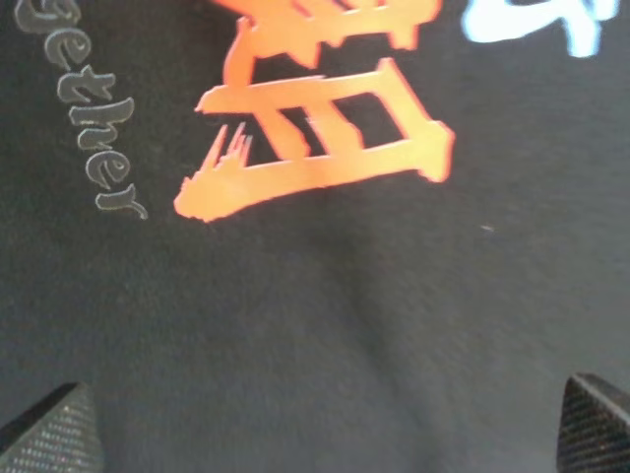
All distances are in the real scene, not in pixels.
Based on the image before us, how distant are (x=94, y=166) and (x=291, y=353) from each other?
0.067 metres

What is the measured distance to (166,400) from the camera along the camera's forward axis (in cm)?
15.3

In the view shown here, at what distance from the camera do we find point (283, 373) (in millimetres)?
158

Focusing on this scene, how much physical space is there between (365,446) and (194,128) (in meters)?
0.099

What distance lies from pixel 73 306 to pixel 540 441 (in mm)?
139

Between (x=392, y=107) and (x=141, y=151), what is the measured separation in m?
0.059

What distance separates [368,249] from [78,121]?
0.074 m

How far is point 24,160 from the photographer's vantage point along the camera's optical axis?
129 millimetres

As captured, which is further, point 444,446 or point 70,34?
point 444,446

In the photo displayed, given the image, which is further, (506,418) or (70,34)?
(506,418)

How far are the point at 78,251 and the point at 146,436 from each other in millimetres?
52

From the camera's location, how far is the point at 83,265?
139mm

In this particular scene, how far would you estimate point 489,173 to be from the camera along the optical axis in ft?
0.505

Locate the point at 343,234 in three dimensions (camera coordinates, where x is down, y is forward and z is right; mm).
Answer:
(-1, 150, 7)

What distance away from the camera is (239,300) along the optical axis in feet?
0.491

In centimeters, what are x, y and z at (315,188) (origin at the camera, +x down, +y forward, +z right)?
(-1.2, 14.5, 0.0)

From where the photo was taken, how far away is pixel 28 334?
14.1 cm

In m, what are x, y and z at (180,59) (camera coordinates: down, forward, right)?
(-0.039, 0.130, -0.029)

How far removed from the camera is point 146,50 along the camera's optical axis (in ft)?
0.420

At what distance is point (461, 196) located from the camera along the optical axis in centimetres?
15.4
